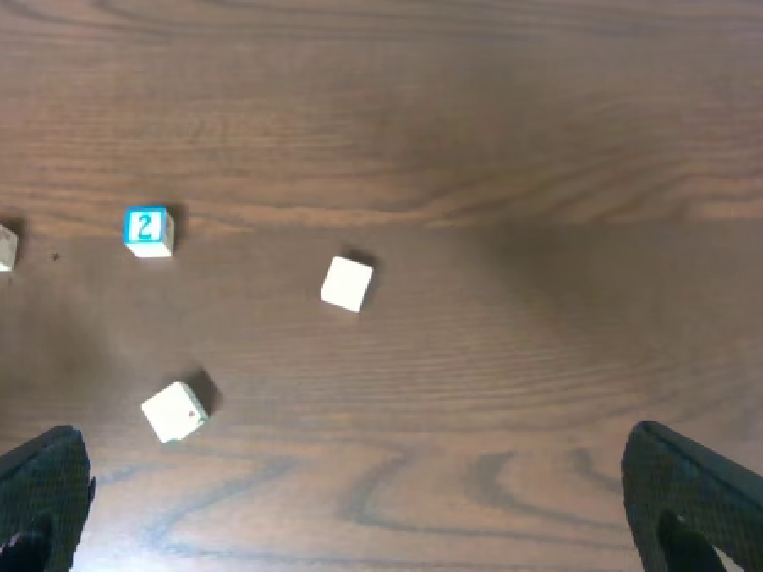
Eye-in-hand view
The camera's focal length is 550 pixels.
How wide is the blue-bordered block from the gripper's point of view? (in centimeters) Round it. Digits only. 4
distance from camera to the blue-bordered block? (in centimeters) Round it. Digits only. 42
